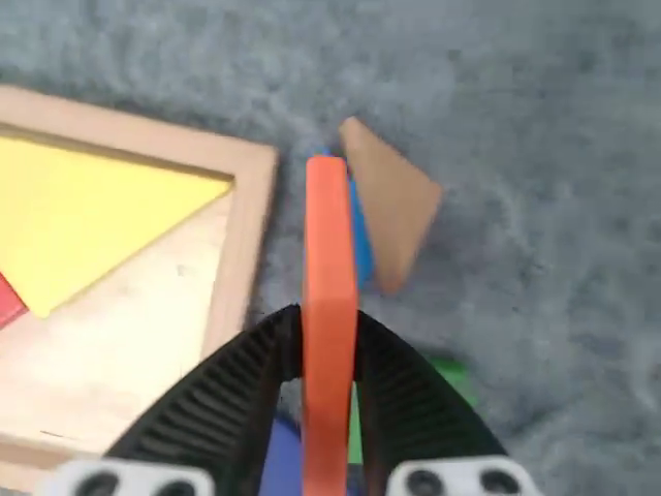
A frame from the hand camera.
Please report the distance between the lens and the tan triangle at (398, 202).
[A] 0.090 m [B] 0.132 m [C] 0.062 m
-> [B] 0.132 m
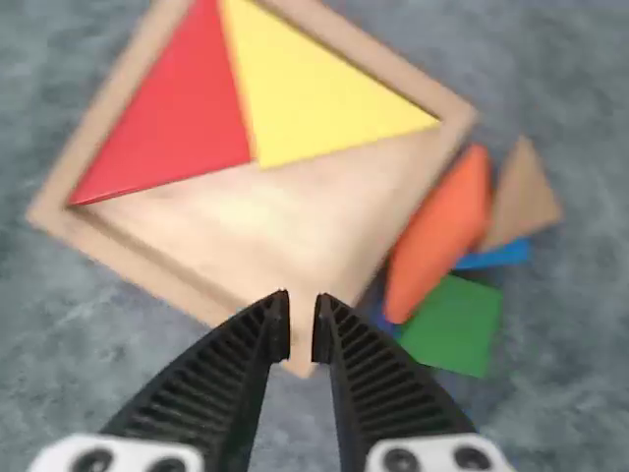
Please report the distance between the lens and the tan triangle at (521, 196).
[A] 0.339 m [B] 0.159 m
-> [B] 0.159 m
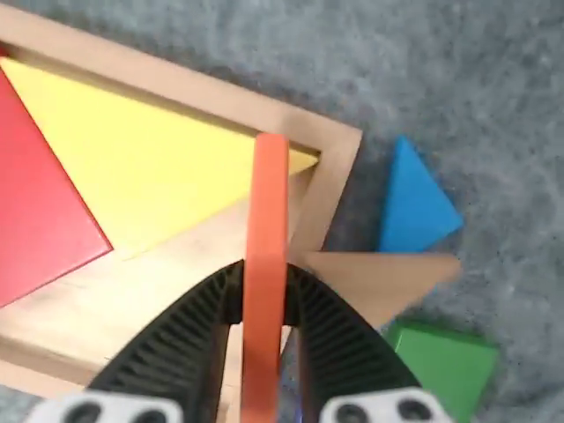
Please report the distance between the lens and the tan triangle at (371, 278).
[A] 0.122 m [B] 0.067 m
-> [A] 0.122 m
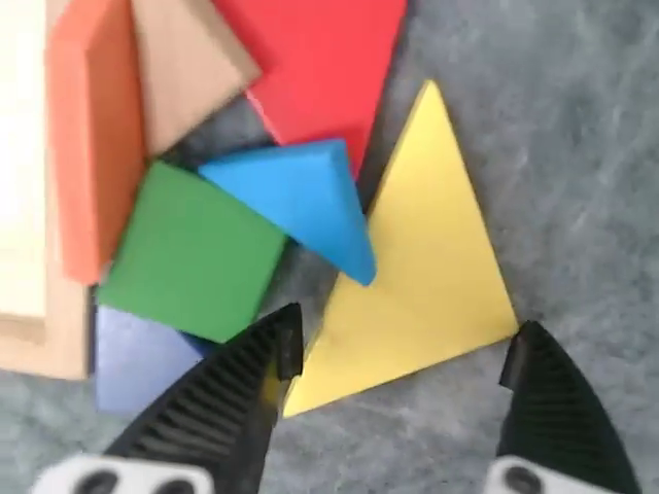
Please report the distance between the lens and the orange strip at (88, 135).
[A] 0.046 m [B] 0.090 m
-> [B] 0.090 m
